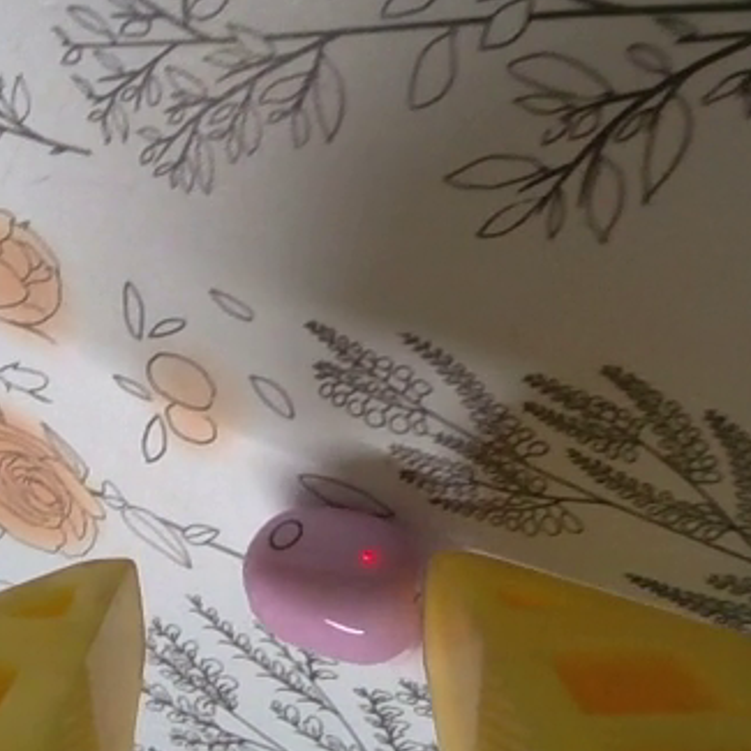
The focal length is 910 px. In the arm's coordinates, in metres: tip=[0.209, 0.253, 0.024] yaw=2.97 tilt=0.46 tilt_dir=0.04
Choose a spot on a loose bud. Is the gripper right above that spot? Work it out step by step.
Loose bud: pixel (331, 585)
Spot straight below the gripper: (302, 563)
Offset right in the image ≈ 0.003 m
Offset up in the image ≈ -0.001 m
Image right, in the arm's axes = (cos(yaw), sin(yaw)) = (cos(2.97), sin(2.97)) = (-0.985, 0.171)
Image up, in the arm's axes = (-sin(yaw), cos(yaw)) = (-0.171, -0.985)
Move = offset right · image right + offset up · image up = 0.003 · (-0.985, 0.171) + (-0.001) · (-0.171, -0.985) = (-0.003, 0.001) m
New position = tip + move = (0.209, 0.253) + (-0.003, 0.001) = (0.206, 0.254) m
Distance to move = √((-0.003)² + 0.001²) = 0.003 m
Lined up (within 0.02 m)? 0.003 < 0.02, so yes
